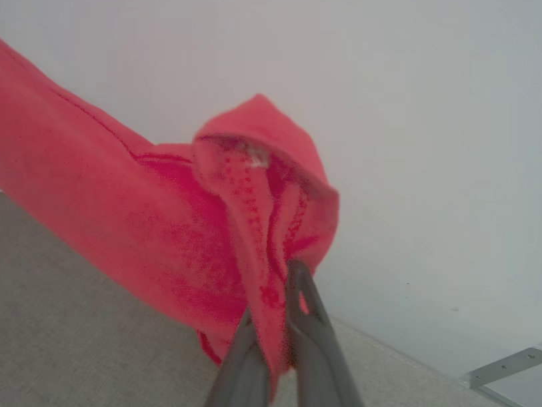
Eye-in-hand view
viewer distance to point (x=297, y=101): 32.0cm
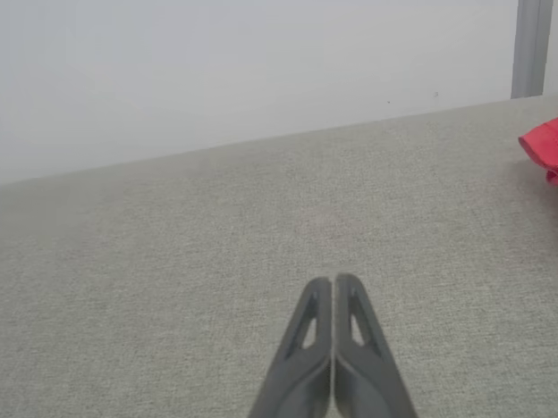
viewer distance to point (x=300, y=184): 33.5cm
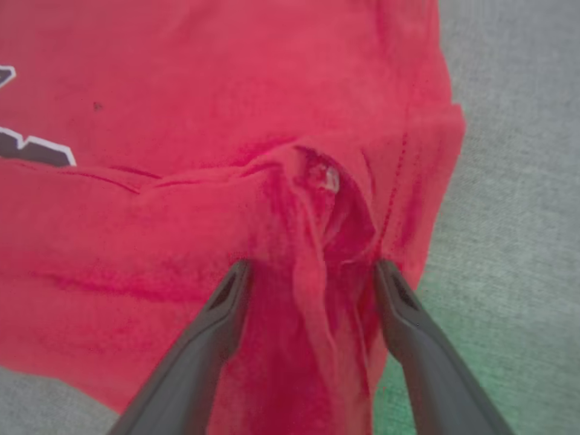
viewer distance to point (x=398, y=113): 11.6cm
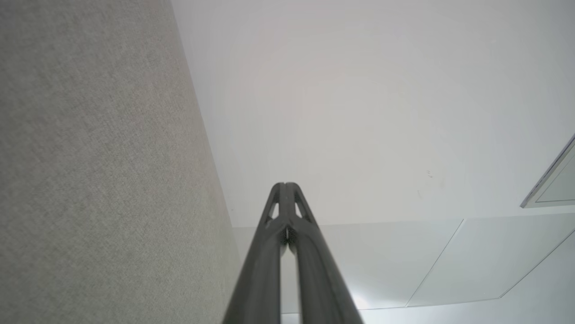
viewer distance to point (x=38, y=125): 11.8cm
